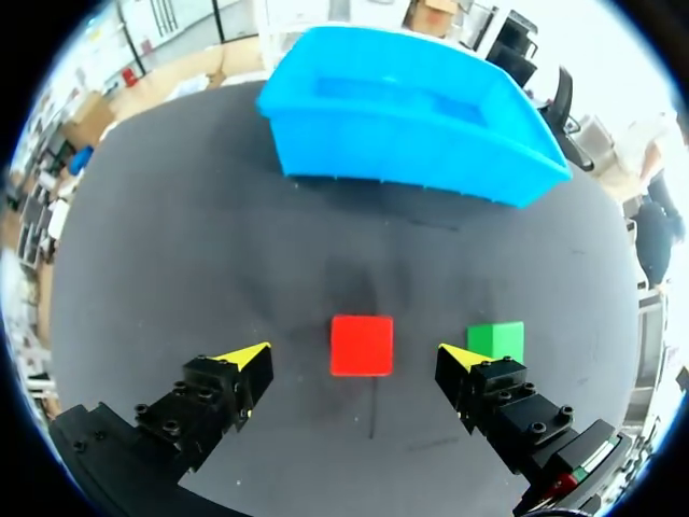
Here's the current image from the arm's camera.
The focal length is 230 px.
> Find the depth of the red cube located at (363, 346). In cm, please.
The range from the camera to the red cube located at (363, 346) is 10.5 cm.
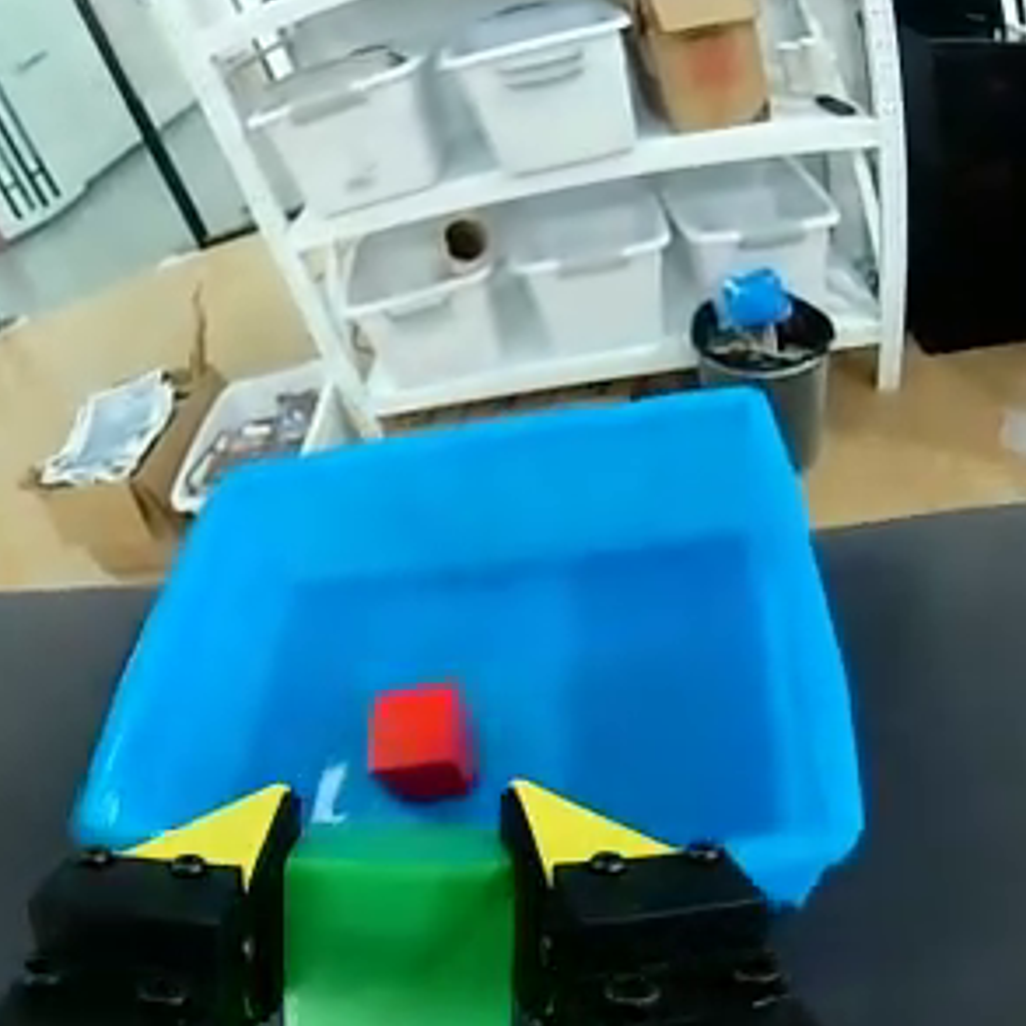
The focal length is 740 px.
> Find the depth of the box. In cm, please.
The range from the camera to the box is 25.9 cm.
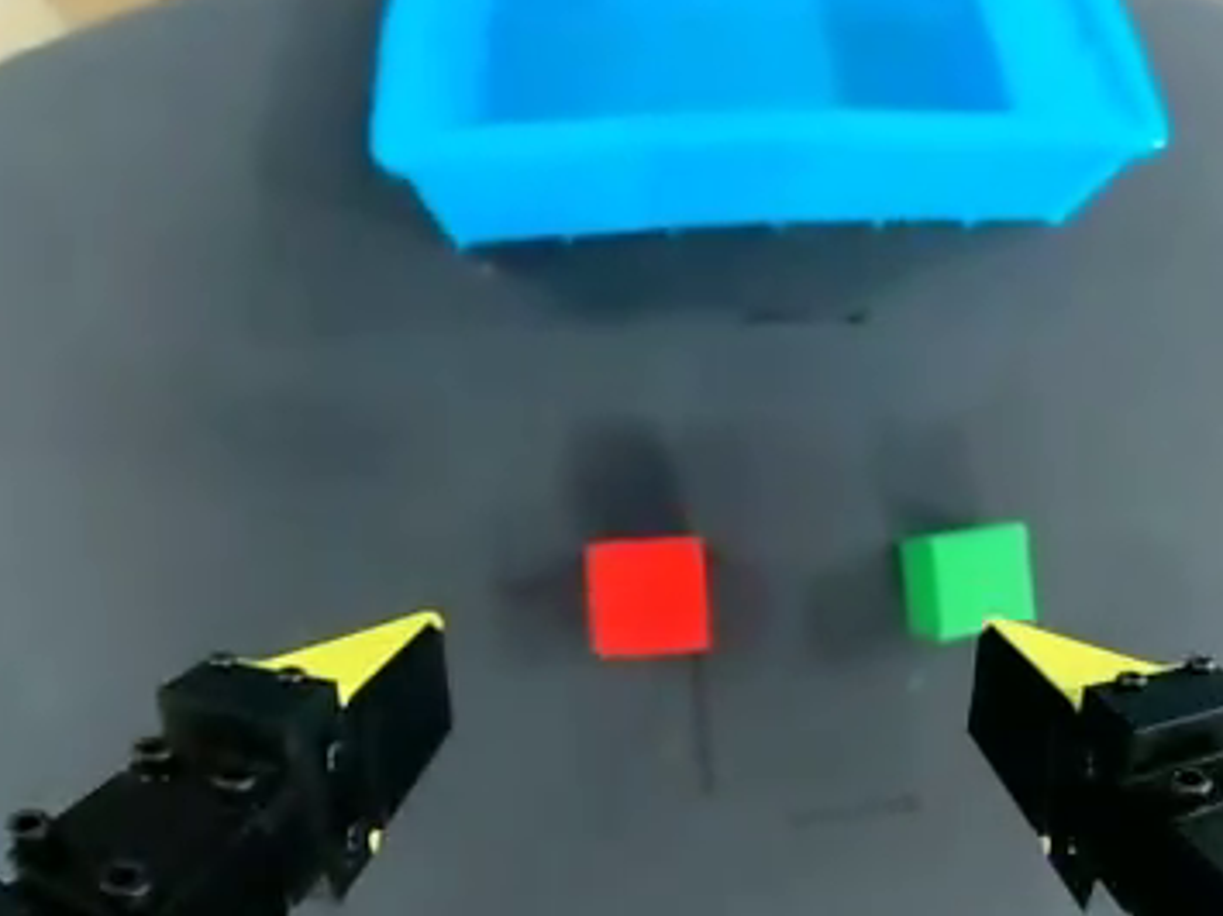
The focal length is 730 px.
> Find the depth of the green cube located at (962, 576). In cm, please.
The range from the camera to the green cube located at (962, 576) is 19.0 cm.
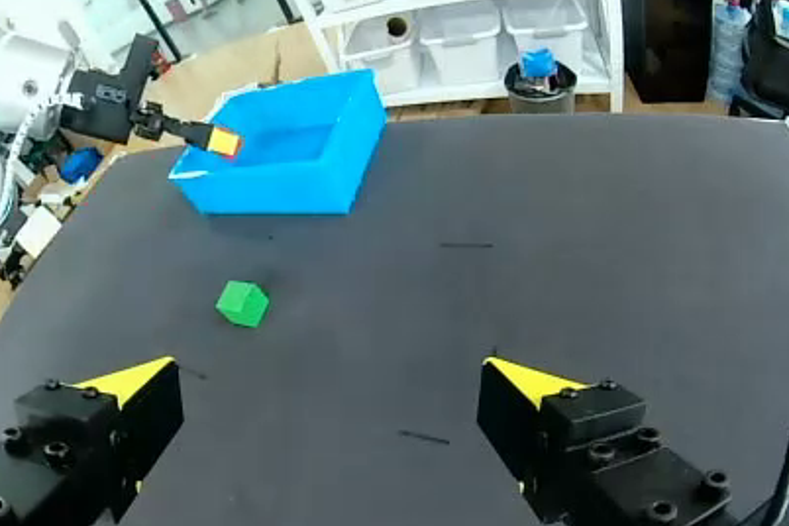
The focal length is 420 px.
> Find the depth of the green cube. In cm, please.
The range from the camera to the green cube is 34.7 cm.
